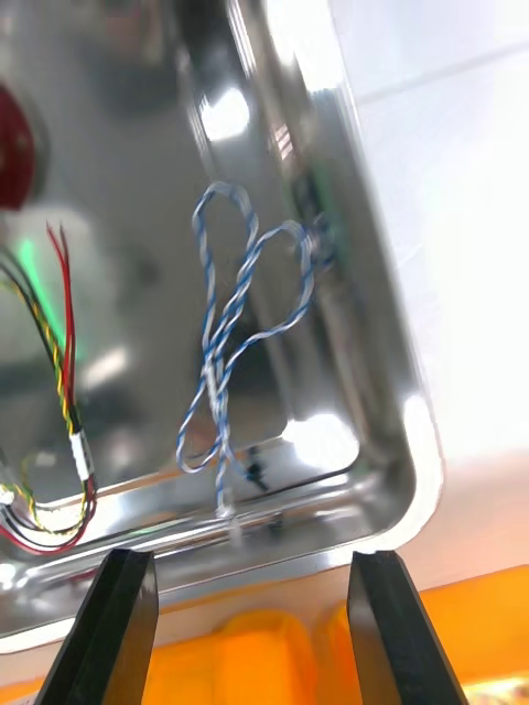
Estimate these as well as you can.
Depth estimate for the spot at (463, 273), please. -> approximately 8.1 inches
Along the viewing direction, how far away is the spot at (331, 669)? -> approximately 8.9 inches
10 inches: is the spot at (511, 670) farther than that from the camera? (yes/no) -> no
